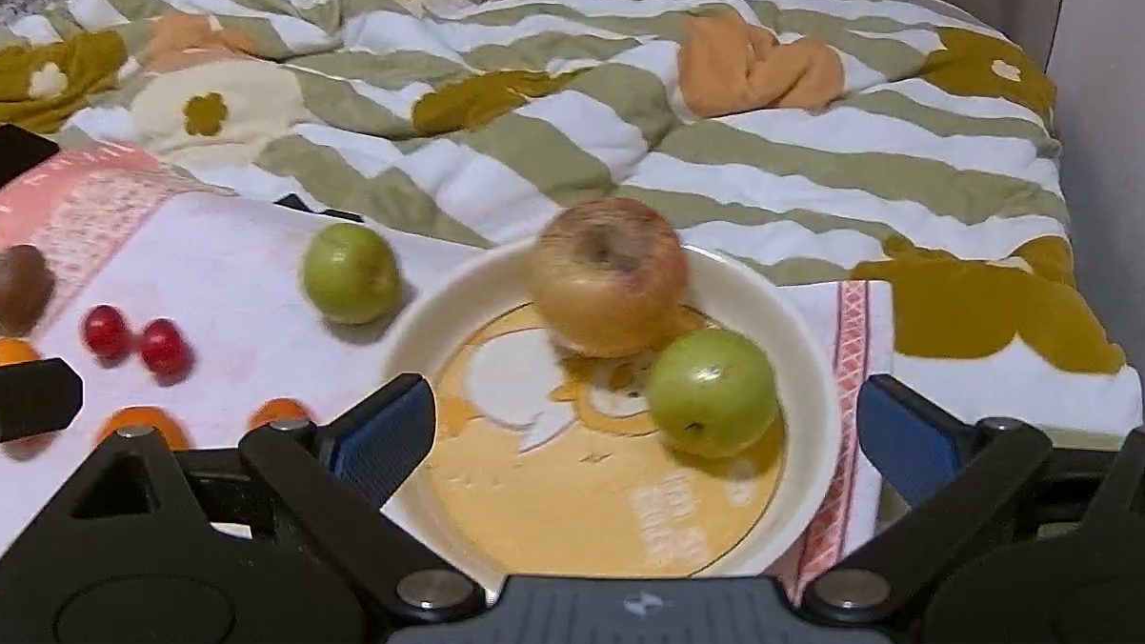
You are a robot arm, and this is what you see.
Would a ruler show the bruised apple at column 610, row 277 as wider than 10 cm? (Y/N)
N

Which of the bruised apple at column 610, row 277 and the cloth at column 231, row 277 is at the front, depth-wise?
The bruised apple is nearer.

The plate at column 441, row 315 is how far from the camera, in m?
Estimated at 0.328 m.

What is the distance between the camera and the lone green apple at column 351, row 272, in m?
Depth: 0.332 m.

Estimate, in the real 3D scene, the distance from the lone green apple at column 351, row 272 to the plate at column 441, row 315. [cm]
roughly 5.2 cm

